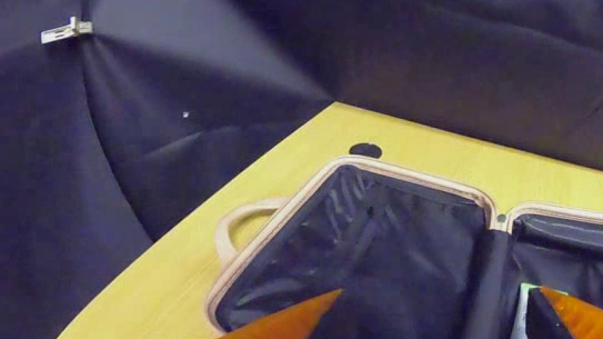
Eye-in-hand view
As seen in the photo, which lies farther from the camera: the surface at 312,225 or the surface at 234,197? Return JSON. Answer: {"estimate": "surface at 234,197"}
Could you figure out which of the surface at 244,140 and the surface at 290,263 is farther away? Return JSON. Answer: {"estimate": "surface at 244,140"}
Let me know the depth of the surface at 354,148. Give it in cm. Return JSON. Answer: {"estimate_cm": 61.2}
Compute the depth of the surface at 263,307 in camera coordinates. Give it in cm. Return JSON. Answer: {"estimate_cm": 32.9}
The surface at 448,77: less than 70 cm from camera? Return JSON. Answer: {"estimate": true}
